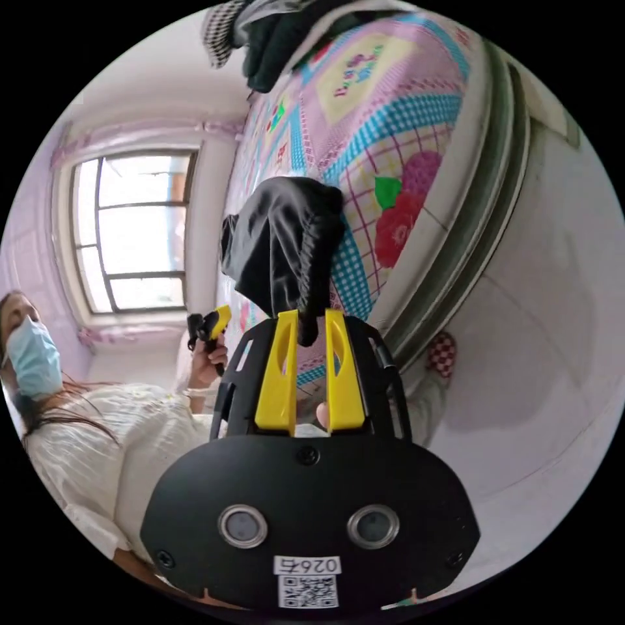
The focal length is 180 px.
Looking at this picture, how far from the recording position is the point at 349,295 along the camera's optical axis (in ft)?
0.75

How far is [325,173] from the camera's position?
8.02 inches

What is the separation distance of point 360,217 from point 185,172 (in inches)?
90.48

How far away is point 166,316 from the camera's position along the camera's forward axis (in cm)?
207.3

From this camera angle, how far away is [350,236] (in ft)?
0.60

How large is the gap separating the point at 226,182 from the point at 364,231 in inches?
79.57

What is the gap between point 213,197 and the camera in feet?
4.86

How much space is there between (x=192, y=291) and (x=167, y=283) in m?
0.44

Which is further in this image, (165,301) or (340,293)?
(165,301)

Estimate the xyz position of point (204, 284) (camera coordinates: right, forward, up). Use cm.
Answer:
(-136.1, 200.8, 40.7)

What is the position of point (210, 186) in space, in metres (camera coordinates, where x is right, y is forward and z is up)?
(-1.043, 1.395, 1.306)

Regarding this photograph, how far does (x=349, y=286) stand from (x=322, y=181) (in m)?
0.15

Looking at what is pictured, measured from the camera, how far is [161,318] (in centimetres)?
201.4

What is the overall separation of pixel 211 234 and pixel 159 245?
2.358 ft

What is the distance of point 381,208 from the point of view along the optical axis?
0.549 feet

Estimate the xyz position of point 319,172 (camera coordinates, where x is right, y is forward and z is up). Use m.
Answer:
(0.007, 0.209, 0.201)

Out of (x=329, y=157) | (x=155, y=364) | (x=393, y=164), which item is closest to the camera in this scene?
(x=393, y=164)

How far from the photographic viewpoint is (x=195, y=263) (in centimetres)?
181.5

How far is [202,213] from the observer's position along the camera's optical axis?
1523 millimetres

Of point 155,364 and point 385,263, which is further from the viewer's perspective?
point 155,364

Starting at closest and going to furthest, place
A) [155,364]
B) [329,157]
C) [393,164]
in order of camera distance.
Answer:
[393,164]
[329,157]
[155,364]

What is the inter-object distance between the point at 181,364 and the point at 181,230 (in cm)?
155.3

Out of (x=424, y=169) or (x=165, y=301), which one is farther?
(x=165, y=301)
